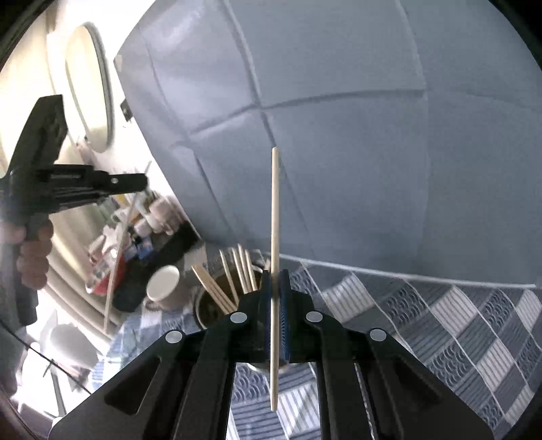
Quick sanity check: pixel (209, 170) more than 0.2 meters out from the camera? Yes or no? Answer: yes
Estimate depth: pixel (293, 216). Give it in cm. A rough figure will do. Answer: 37
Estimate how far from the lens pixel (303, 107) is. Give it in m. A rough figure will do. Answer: 0.23
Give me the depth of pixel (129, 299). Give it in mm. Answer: 466
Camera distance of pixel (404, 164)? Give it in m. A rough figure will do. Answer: 0.21
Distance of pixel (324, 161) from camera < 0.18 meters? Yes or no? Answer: no
